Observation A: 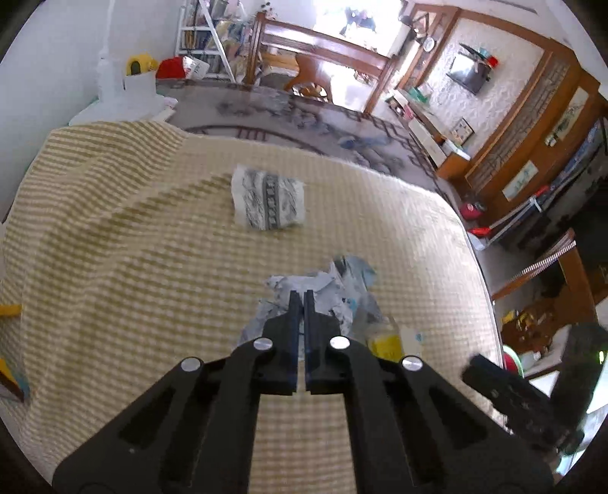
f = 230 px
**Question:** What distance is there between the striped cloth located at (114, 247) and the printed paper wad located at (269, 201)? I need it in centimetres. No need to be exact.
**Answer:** I get 18 centimetres.

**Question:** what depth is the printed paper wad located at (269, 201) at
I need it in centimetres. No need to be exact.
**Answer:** About 25 centimetres.

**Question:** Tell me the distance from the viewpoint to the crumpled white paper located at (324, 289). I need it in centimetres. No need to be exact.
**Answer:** About 18 centimetres from the camera.

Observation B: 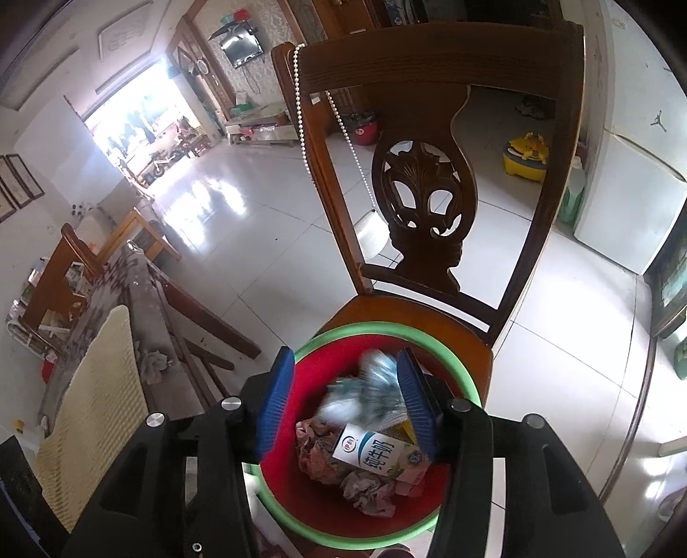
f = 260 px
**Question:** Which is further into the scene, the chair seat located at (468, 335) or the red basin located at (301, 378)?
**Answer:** the chair seat

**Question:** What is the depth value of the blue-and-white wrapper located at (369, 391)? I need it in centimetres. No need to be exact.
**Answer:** Roughly 30 centimetres.

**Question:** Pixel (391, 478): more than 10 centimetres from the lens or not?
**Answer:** Yep.

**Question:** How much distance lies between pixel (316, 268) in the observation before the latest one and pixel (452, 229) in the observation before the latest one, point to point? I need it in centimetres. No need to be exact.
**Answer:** It's about 31 centimetres.

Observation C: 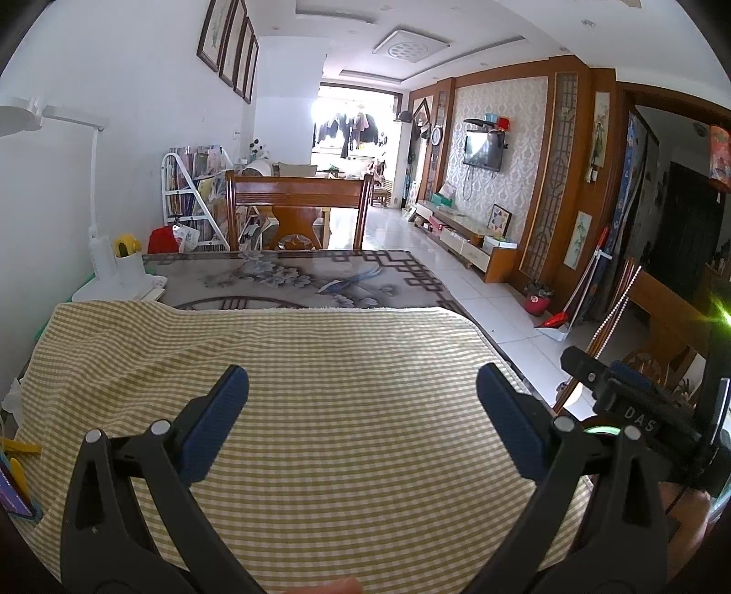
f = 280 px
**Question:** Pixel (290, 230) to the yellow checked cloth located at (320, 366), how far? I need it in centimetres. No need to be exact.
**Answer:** My estimate is 51 centimetres.

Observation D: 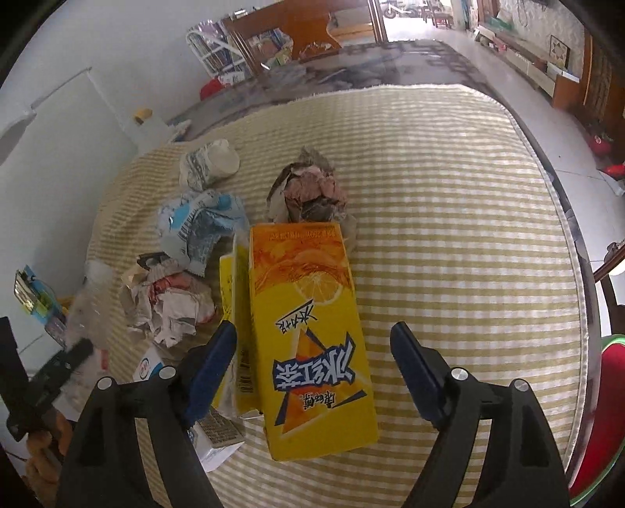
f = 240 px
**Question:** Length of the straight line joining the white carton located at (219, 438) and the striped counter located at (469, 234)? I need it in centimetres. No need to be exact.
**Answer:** That's roughly 24 centimetres.

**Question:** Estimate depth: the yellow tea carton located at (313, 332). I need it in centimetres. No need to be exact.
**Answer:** Close to 12 centimetres.

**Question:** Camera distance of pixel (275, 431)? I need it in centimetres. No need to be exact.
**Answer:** The depth is 9 centimetres.

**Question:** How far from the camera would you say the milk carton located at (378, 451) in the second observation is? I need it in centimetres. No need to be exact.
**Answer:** 26 centimetres.

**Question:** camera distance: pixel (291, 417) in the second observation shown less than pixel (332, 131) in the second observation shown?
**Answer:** Yep.

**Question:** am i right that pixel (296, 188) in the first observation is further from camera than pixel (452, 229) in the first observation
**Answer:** Nope.

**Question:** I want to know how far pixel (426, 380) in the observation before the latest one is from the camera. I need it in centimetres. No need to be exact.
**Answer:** I'd estimate 37 centimetres.

